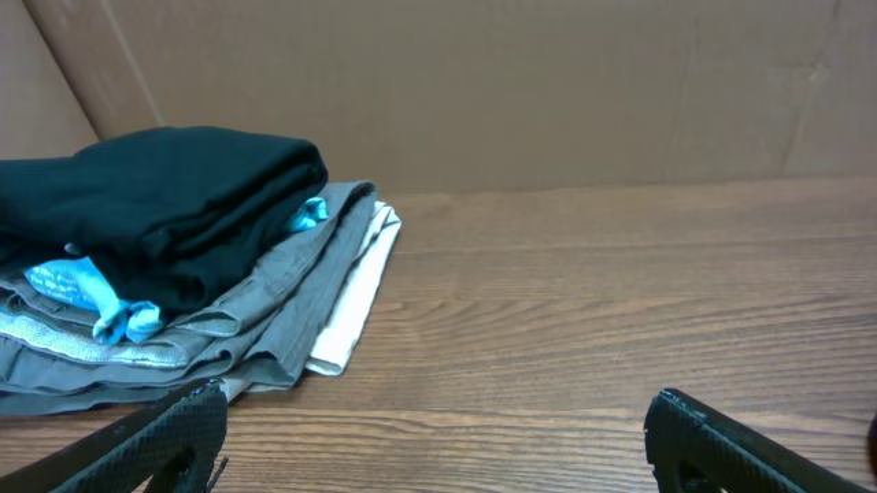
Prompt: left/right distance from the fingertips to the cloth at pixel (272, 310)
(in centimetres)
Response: Left by 12.2 centimetres

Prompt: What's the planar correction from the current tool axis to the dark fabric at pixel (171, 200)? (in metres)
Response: Left by 0.193 metres; down by 0.037 metres

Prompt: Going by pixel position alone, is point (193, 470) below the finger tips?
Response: Yes

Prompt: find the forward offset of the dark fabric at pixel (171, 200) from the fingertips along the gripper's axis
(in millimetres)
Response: 229 millimetres

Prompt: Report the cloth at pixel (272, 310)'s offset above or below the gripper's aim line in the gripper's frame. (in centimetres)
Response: Down by 11.0 centimetres

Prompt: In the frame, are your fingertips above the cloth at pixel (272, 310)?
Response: No

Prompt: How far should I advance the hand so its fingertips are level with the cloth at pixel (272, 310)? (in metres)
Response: 0.198 metres

